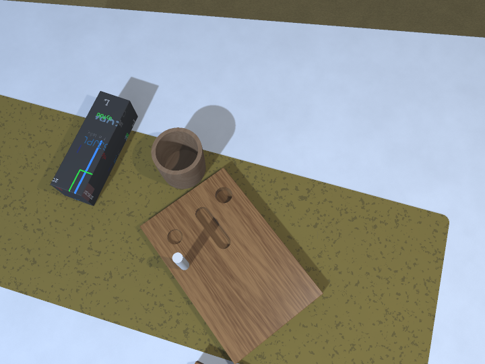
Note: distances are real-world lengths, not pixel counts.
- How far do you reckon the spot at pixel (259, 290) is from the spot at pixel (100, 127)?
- 25.6 cm
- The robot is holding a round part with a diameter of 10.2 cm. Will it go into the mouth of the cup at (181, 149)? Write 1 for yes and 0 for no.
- 0
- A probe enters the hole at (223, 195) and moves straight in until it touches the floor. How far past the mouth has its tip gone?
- 1.2 cm
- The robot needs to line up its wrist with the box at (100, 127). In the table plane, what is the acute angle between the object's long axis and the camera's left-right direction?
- 70 deg
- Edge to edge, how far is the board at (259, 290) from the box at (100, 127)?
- 6.5 cm
